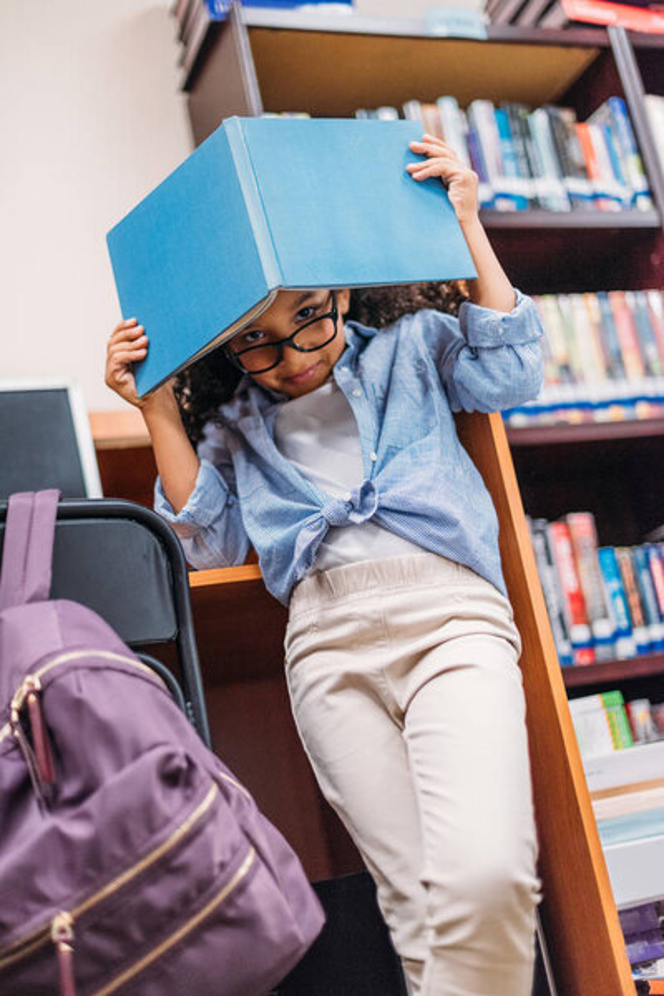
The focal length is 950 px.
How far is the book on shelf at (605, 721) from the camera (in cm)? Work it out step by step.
Endpoints: (593, 694), (608, 754)
True size ~ 10.4 cm
Size in pixels = sqrt((608 - 593)**2 + (754 - 694)**2) = 62 px
Depth = focal length * true size / size in pixels = 950 * 10.4 / 62 = 159.4 cm
